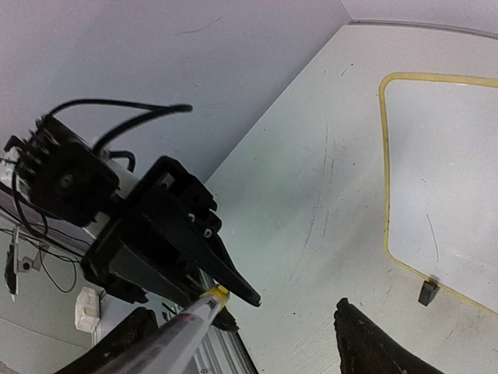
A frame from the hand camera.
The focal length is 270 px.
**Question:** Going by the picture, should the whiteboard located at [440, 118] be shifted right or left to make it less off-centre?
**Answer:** Left.

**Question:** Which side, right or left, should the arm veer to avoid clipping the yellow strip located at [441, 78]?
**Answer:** Left.

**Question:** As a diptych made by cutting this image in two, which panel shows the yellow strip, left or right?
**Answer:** Right.

